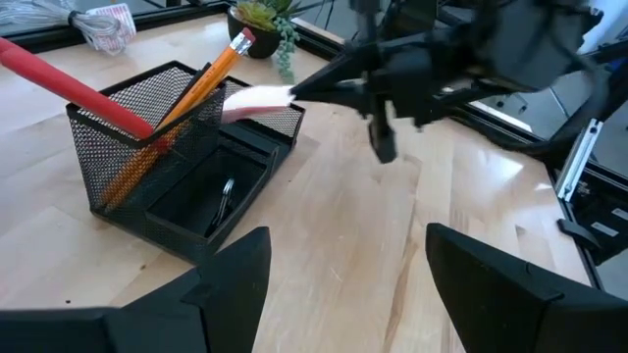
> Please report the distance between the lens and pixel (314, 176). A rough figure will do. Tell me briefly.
Approximately 37 centimetres.
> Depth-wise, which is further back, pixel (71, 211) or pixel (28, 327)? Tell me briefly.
The more distant is pixel (71, 211).
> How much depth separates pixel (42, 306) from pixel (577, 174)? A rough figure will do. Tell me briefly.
About 34 centimetres.
